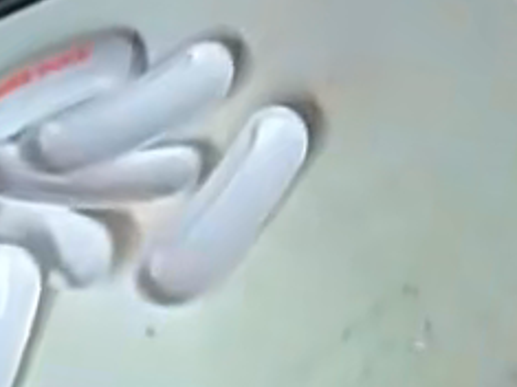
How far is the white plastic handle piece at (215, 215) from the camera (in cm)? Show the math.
Opposite edges: (304, 117), (157, 301)
Real size ≈ 7.3 cm
Size in pixels = sqrt((304 - 157)^2 + (301 - 117)^2) = 236 px
Focal length ≈ 1320 px
Distance from the camera = focal length * real size / size in pixels = 1320 * 7.3 / 236 = 40.8 cm
